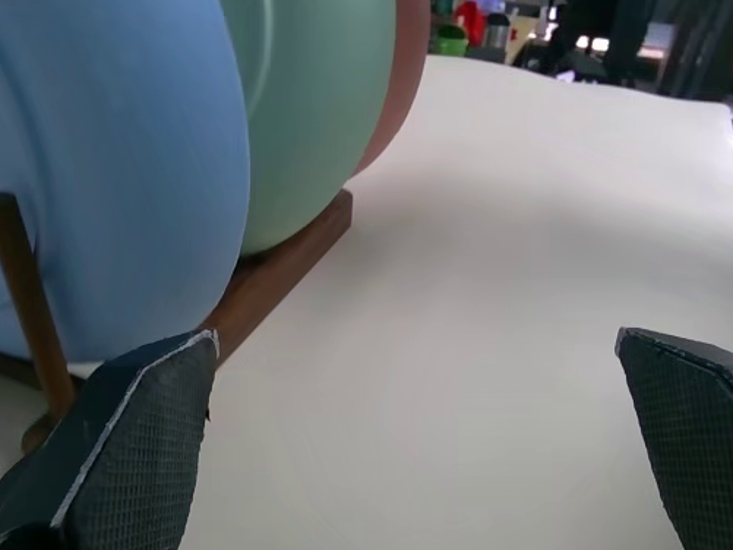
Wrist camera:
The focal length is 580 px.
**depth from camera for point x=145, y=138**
~125 mm

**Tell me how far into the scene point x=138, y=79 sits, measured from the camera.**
~119 mm

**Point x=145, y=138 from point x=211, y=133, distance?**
~14 mm

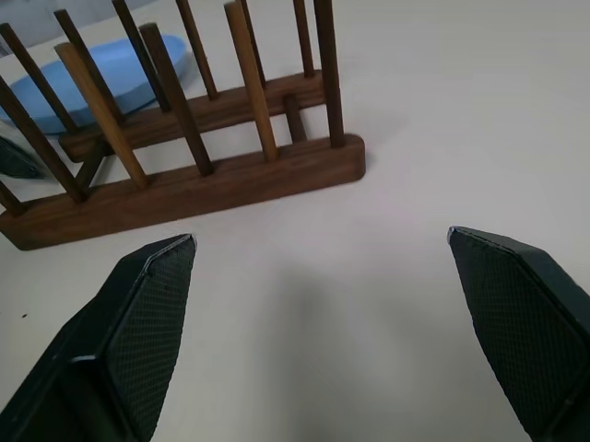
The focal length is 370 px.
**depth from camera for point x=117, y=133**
~179 mm

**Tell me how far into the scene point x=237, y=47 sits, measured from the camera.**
~161 mm

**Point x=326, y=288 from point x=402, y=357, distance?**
~43 mm

